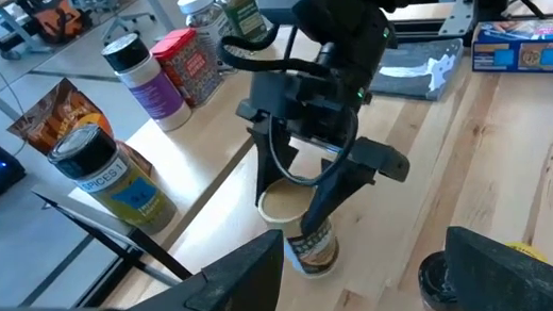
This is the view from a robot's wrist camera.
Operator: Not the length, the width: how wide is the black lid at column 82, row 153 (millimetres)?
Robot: About 41 millimetres.
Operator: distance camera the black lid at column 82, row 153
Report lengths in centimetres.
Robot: About 25 centimetres.
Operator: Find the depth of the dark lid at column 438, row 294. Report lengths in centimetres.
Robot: About 26 centimetres.
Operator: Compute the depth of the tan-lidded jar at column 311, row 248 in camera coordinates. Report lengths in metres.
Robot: About 0.34 metres.
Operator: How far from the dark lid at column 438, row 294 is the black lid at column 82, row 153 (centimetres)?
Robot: About 29 centimetres.
